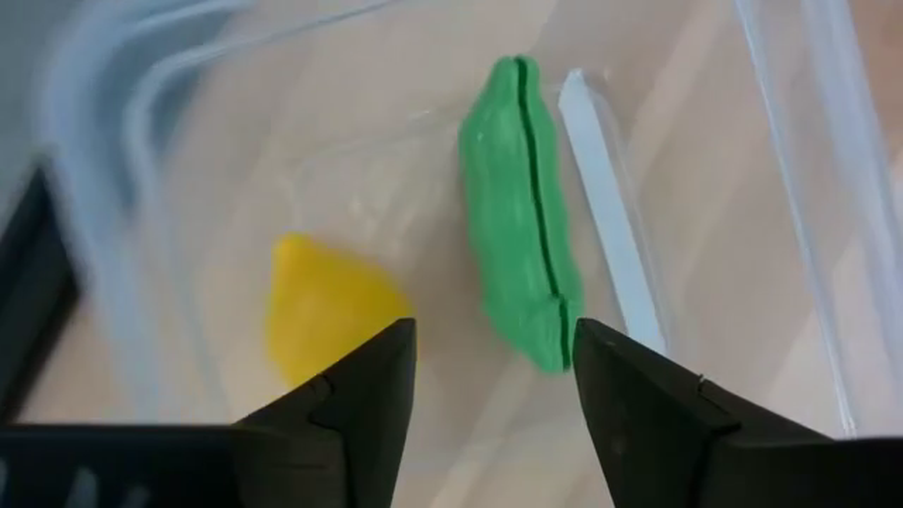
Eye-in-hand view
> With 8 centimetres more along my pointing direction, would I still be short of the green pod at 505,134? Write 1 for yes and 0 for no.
0
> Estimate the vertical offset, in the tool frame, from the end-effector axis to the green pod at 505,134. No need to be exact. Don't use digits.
Four centimetres up.
